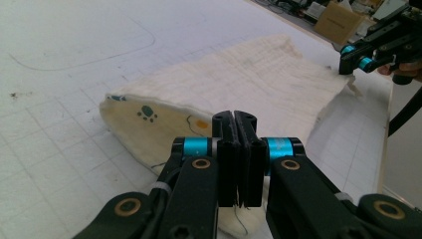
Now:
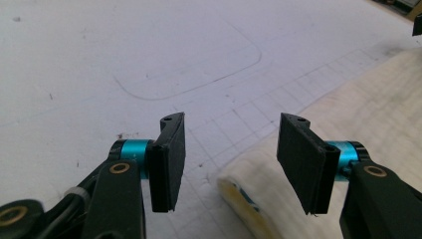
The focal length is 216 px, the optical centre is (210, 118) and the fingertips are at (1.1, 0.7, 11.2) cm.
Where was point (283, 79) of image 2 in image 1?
[171, 56]
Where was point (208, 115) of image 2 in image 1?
[100, 79]
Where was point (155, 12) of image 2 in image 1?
[57, 7]
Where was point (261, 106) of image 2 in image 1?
[148, 73]
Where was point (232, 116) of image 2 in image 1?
[121, 80]
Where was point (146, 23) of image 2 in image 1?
[47, 15]
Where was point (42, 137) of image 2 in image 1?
out of view
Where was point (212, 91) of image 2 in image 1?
[106, 64]
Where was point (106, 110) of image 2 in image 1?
[0, 77]
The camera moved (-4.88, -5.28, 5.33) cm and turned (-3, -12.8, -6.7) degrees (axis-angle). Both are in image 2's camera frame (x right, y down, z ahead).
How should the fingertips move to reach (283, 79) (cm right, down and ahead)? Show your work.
In image 1: (171, 56)
Lens distortion: small
With the camera's turn undone = (171, 56) rotated by (3, 12.8, 6.7) degrees = (228, 43)
Shift in x = 228 − 283 = -55 px
Pixels from centre = 228 − 210 = 18 px
Depth = (focal length × move right − pixels from centre × move ahead) / shift = (216 × (-4.88) − 18 × 5.33) / (-55) = (-1054.08 − 95.94) / (-55) = -1150.02 / (-55) = 20.9 cm
Right of the camera = (x − centre x) × depth / focal length = (283 − 210) × 20.9 / 216 = 7.1 cm
Down from the camera = (y − centre y) × depth / focal length = (79 − 118) × 20.9 / 216 = -3.8 cm
From the fingertips = (right, down, depth) − fingertips = (7.1, -3.8, 20.9) − (1.1, 0.7, 11.2) = (6.0, -4.5, 9.7) cm
Between the fingers? no
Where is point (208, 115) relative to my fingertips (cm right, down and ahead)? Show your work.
In image 1: (100, 79)
Lens distortion: small
With the camera's turn undone = (100, 79) rotated by (3, 12.8, 6.7) degrees = (160, 62)
Shift in y = 62 − 115 = -53 px
Pixels from centre = 62 − 118 = -56 px
Depth = (focal length × move down − pixels from centre × move ahead) / shift = (216 × (-5.28) − (-56) × 5.33) / (-53) = (-1140.48 − (-298.48)) / (-53) = -842 / (-53) = 15.9 cm
Right of the camera = (x − centre x) × depth / focal length = (208 − 210) × 15.9 / 216 = -0.1 cm
Down from the camera = (y − centre y) × depth / focal length = (115 − 118) × 15.9 / 216 = -0.2 cm
From the fingertips = (right, down, depth) − fingertips = (-0.1, -0.2, 15.9) − (1.1, 0.7, 11.2) = (-1.2, -0.9, 4.7) cm
Between the fingers? no
